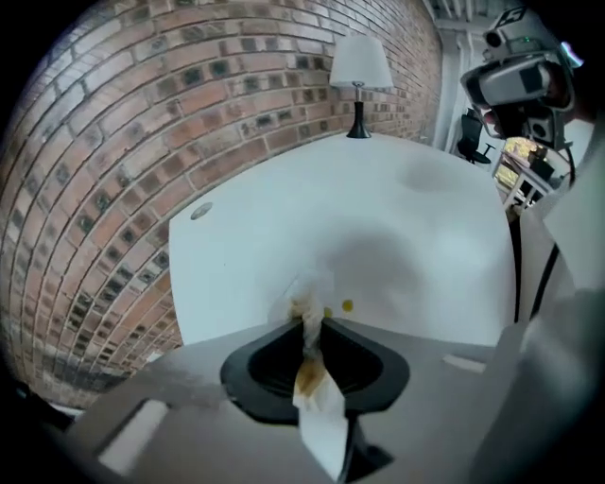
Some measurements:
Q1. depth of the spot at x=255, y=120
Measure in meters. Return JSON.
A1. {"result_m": 0.310}

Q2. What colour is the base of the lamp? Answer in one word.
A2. Black

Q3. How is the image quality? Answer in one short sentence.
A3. The image is somewhat soft and blurry, with strong fisheye distortion and dark corners.

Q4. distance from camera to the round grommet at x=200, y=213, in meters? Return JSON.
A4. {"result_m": 0.267}

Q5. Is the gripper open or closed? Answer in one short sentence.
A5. The gripper is closed on a crumpled, stained piece of tissue or cloth.

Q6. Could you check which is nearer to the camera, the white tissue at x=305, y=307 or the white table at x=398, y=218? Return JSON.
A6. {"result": "white tissue"}

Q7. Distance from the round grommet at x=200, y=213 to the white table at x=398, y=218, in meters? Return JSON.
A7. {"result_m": 0.370}

